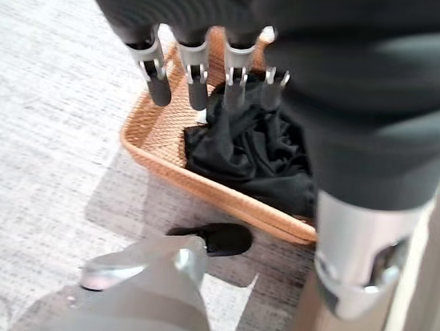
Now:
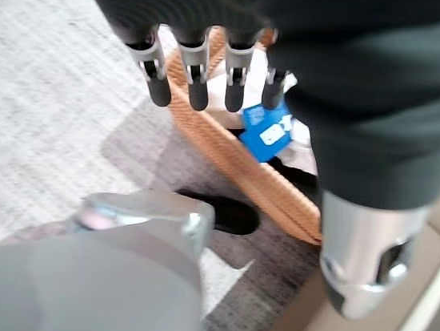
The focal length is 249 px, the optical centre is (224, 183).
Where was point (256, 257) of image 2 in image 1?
[259, 270]
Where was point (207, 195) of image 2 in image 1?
[197, 226]
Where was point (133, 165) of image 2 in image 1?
[120, 220]
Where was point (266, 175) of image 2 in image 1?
[241, 201]
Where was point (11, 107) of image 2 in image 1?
out of view
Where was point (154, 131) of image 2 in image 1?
[131, 182]
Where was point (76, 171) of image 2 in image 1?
[68, 243]
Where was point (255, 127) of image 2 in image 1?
moved
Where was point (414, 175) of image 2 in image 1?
on the gripper
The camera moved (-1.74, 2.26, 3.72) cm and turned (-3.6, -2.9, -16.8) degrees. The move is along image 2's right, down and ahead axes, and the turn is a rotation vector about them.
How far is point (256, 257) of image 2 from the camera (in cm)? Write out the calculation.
In image 1: (259, 270)
Lens distortion: small
Corrected for the turn = (259, 270) rotated by (3.6, 2.9, 16.8) degrees = (247, 262)
Parallax in x = 247 − 256 = -9 px, too small to triangulate
Depth by eye ≈ 59.7 cm
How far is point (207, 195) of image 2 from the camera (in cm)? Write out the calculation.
In image 1: (197, 226)
Lens distortion: small
Corrected for the turn = (197, 226) rotated by (3.6, 2.9, 16.8) degrees = (201, 202)
Parallax in y = 202 − 195 = 7 px, too small to triangulate
Depth by eye ≈ 59.5 cm
